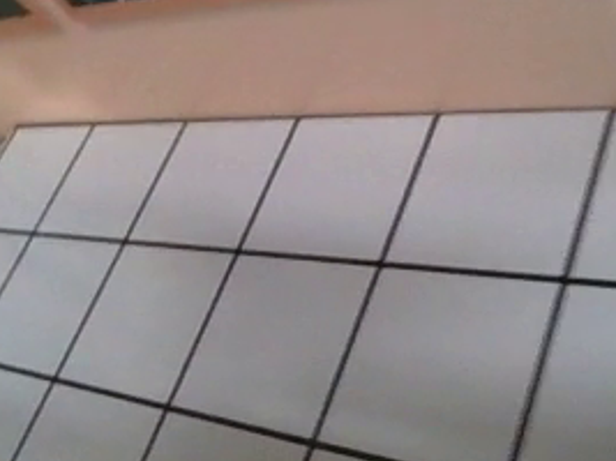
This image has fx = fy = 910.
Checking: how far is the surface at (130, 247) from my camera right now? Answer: 23.3 inches
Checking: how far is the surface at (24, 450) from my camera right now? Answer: 21.2 inches
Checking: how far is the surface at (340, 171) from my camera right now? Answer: 21.0 inches
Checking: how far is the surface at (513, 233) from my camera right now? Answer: 17.6 inches
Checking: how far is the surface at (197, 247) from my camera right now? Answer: 22.0 inches
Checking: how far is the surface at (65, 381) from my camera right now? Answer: 21.8 inches
